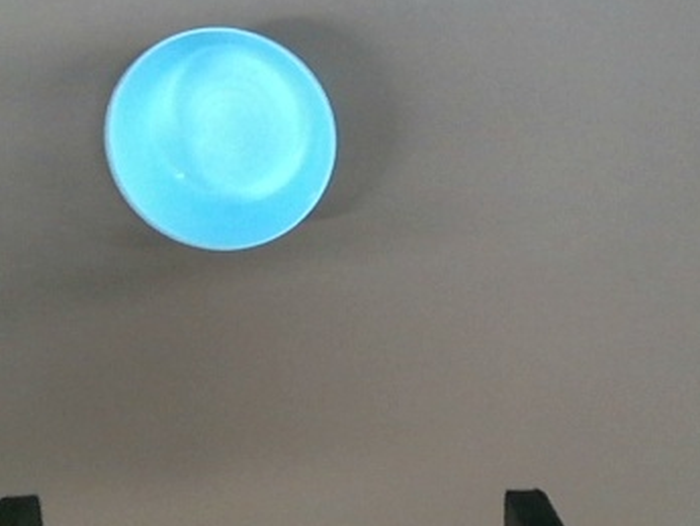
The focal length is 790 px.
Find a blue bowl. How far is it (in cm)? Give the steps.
Position in the image: (221, 122)
Edge pixels: (106, 139), (334, 139)
Size in the image = 334 − 106 = 228 px
Real size ≈ 12.3 cm
Distance from the camera = focal length × real size ÷ size in the image = 790 × 12.3 ÷ 228 = 42.6 cm
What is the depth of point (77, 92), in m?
0.455
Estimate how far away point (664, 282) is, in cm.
49.4
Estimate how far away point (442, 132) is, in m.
0.463
